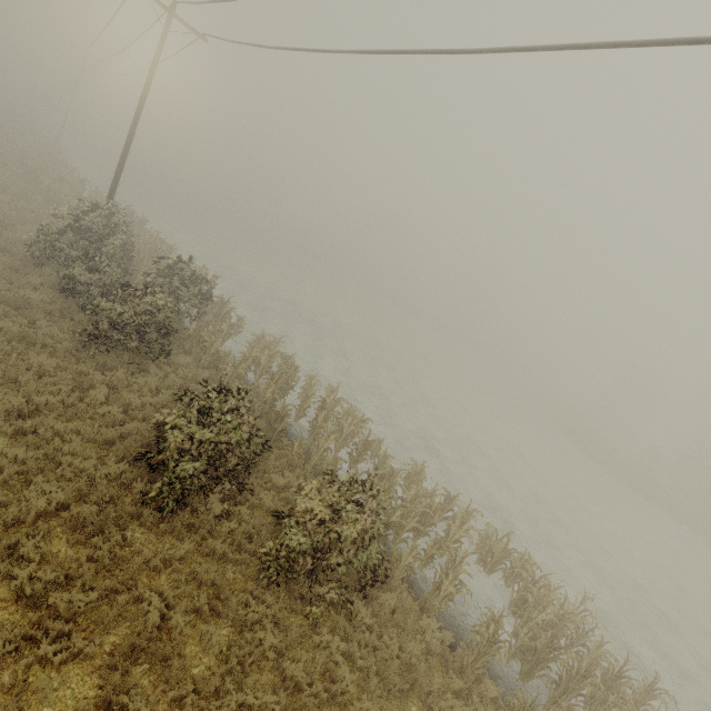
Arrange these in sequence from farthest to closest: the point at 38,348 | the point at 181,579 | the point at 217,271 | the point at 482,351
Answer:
the point at 482,351 > the point at 217,271 > the point at 38,348 > the point at 181,579

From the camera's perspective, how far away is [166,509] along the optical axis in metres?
7.42

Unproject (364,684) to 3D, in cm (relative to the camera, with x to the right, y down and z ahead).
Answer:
(18, 638, 689)

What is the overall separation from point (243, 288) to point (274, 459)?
22244 millimetres

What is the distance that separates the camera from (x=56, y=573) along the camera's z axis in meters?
5.86

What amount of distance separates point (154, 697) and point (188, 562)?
228 centimetres

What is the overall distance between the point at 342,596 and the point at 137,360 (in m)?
9.81

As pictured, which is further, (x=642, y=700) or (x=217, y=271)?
(x=217, y=271)

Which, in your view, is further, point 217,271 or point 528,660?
point 217,271

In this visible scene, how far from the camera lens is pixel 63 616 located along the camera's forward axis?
571 centimetres

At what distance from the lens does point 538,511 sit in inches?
738

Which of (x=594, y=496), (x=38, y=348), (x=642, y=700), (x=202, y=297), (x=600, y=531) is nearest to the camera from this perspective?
(x=642, y=700)

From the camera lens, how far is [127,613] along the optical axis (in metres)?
6.24

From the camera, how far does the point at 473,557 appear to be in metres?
12.7

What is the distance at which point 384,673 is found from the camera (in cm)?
700

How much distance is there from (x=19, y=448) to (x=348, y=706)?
27.7 feet

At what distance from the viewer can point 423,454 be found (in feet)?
59.5

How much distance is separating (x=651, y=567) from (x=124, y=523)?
2549 cm

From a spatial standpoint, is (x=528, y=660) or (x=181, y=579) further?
(x=528, y=660)
